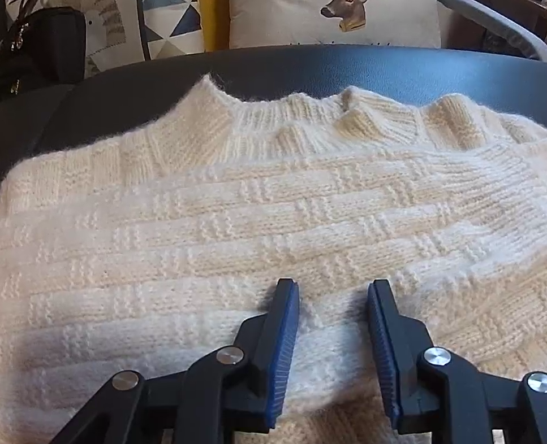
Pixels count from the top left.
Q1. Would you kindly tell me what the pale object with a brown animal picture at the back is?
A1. It looks like a cushion with an animal print.

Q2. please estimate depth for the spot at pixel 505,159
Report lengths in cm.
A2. roughly 16.1 centimetres

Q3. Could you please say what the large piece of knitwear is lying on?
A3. On a dark, smooth surface.

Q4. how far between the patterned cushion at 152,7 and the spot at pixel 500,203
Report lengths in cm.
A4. roughly 69.6 centimetres

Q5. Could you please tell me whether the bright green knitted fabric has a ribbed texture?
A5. The knitted fabric does have a ribbed texture, but it is cream rather than bright green.

